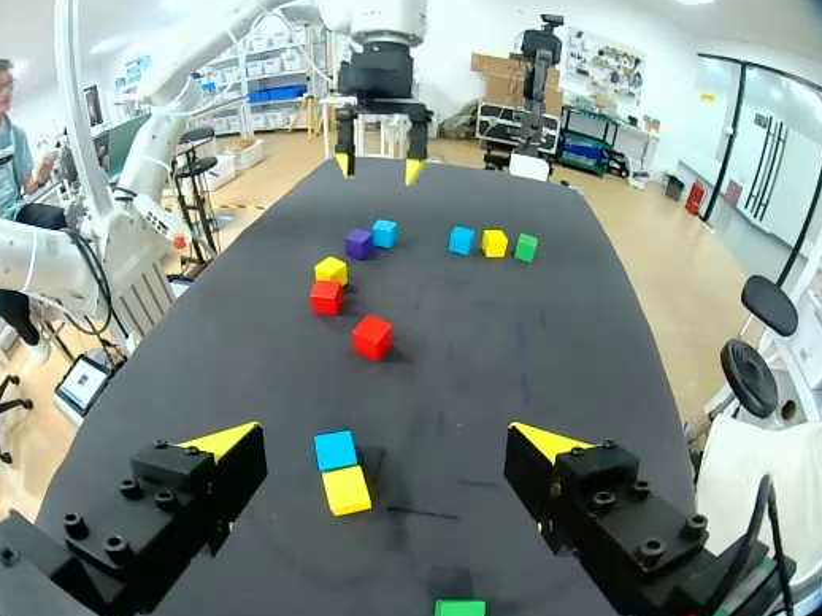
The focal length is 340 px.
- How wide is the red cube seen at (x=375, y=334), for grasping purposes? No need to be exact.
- 4 centimetres.
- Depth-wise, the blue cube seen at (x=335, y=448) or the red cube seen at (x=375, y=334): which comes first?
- The blue cube.
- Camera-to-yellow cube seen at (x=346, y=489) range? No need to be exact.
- 22 centimetres.
